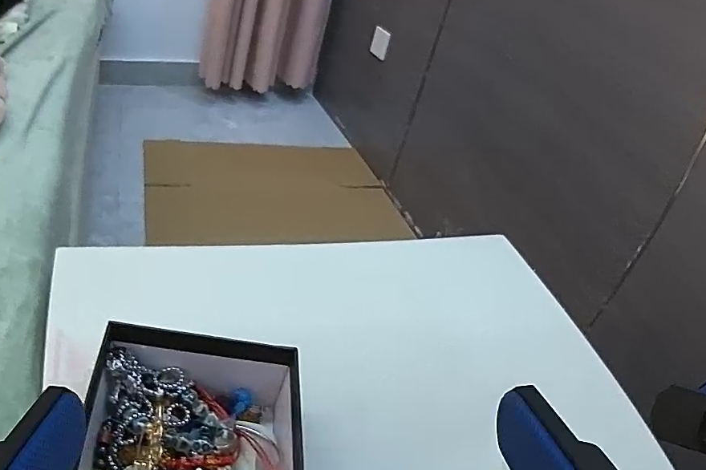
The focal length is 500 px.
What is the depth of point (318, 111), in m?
1.788
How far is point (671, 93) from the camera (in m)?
0.560
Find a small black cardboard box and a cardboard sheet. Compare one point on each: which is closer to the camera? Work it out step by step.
Small black cardboard box: at (224, 366), depth ≈ 26.8 cm
Cardboard sheet: at (205, 192), depth ≈ 125.3 cm
Compare the depths: 26.8 < 125.3
Answer: small black cardboard box
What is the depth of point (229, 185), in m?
1.297
